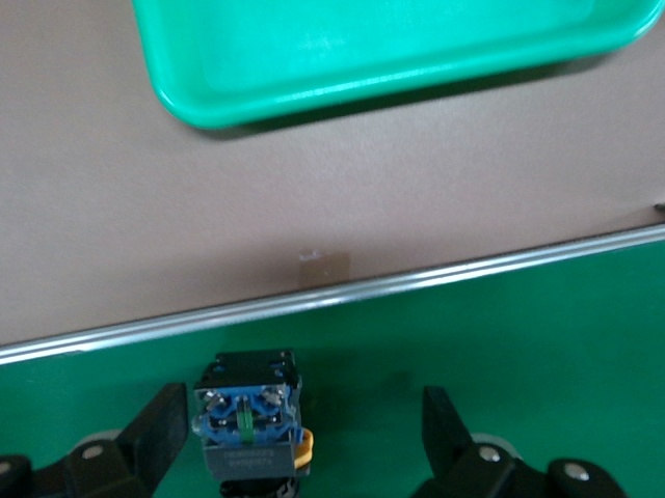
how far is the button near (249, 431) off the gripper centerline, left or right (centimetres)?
1.9 centimetres to the left
